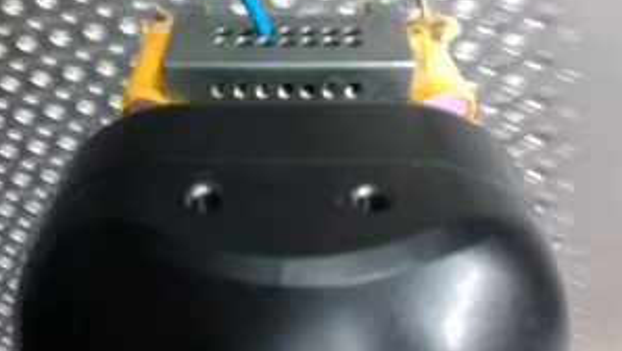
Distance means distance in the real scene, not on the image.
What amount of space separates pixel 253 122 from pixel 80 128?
274 millimetres

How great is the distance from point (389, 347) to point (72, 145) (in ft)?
1.037

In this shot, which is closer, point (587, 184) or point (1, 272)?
point (587, 184)

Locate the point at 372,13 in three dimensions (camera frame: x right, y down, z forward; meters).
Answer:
(0.015, -0.040, 0.157)

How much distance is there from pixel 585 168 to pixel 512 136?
40 millimetres

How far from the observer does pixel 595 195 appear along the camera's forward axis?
0.333 metres

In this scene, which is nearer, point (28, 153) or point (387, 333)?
point (387, 333)

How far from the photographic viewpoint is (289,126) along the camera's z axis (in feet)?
0.346

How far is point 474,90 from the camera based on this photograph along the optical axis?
310 mm

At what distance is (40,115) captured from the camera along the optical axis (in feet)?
1.136

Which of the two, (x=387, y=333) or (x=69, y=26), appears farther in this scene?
(x=69, y=26)

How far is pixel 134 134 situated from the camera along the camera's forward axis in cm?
10.2

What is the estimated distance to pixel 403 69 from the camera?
14.0cm

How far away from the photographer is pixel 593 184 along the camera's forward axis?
330mm

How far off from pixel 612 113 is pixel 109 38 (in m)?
0.250

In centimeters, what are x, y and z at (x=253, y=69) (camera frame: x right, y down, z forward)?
(-1.3, -2.4, 13.9)

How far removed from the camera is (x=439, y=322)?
0.274 feet
